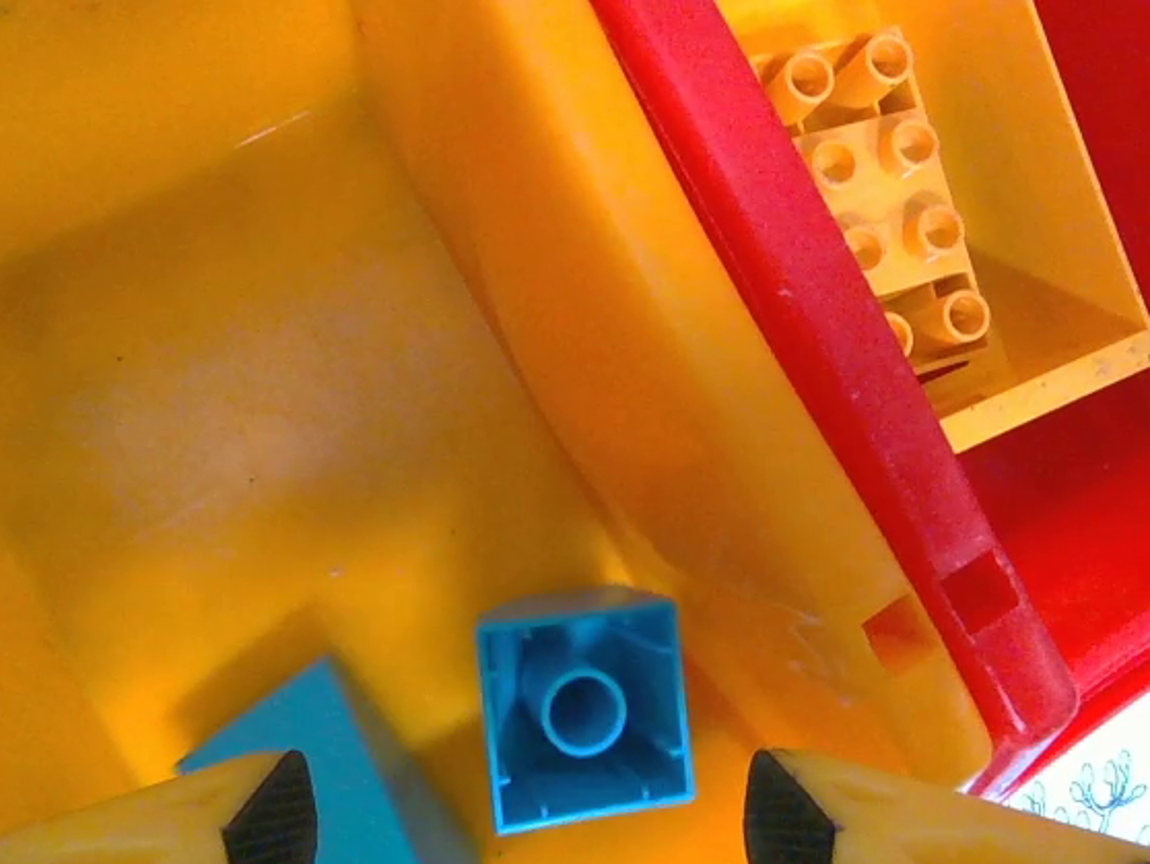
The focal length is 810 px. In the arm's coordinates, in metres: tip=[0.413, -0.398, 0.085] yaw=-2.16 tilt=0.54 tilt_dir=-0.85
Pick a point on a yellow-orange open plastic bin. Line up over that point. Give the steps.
Yellow-orange open plastic bin: at (157, 475)
Spot straight below the gripper: (491, 718)
Error right in the picture ≈ -0.059 m
Error up in the picture ≈ 0.043 m
Picture right, in the arm's axes = (cos(yaw), sin(yaw)) = (cos(-2.16), sin(-2.16)) = (-0.556, -0.831)
Picture up, in the arm's axes = (-sin(yaw), cos(yaw)) = (0.831, -0.556)
Move = error right × picture right + error up × picture up = -0.059 × (-0.556, -0.831) + 0.043 × (0.831, -0.556) = (0.069, 0.025) m
Goal = tip + move = (0.413, -0.398) + (0.069, 0.025) = (0.482, -0.373) m
Length of the move = √(0.069² + 0.025²) = 0.073 m
Lined up before the move (within 0.02 m)? 0.073 ≥ 0.02, so no
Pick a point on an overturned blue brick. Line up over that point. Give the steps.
Overturned blue brick: at (584, 708)
Spot straight below the gripper: (491, 718)
Error right in the picture ≈ 0.016 m
Error up in the picture ≈ 0.002 m
Picture right, in the arm's axes = (cos(yaw), sin(yaw)) = (cos(-2.16), sin(-2.16)) = (-0.556, -0.831)
Picture up, in the arm's axes = (-sin(yaw), cos(yaw)) = (0.831, -0.556)
Move = error right × picture right + error up × picture up = 0.016 × (-0.556, -0.831) + 0.002 × (0.831, -0.556) = (-0.007, -0.014) m
Goal = tip + move = (0.413, -0.398) + (-0.007, -0.014) = (0.406, -0.412) m
Length of the move = √((-0.007)² + (-0.014)²) = 0.016 m
Lined up before the move (within 0.02 m)? 0.016 < 0.02, so yes
